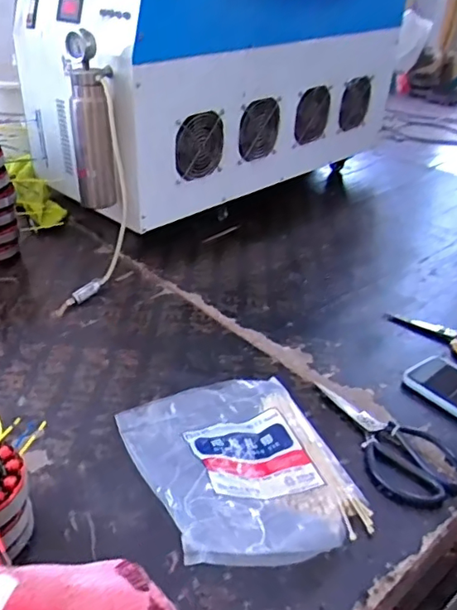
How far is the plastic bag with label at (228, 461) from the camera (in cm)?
57.1
